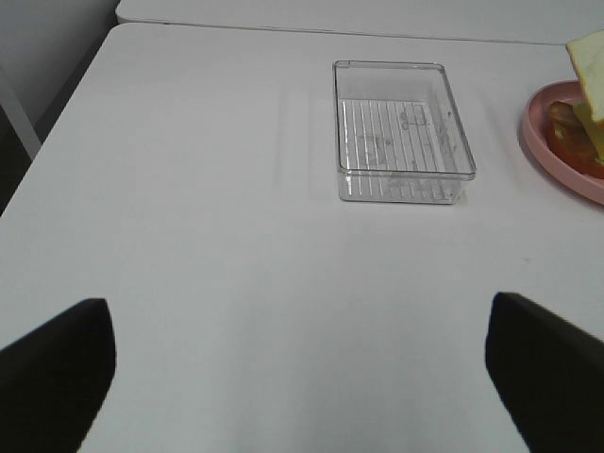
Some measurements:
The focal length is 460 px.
> Which sits in front relative to the camera, the point at x=337, y=434 or the point at x=231, y=176?
A) the point at x=337, y=434
B) the point at x=231, y=176
A)
> Which sits in front relative to the camera, the point at x=322, y=397 or the point at x=465, y=211?
A) the point at x=322, y=397
B) the point at x=465, y=211
A)
> Which sits in front relative to the camera, the point at x=565, y=404 or the point at x=35, y=322?
A) the point at x=35, y=322
B) the point at x=565, y=404
B)
> What depth does the camera see the point at x=221, y=71 at?
A) 619 mm
B) 1274 mm
C) 2623 mm
A)
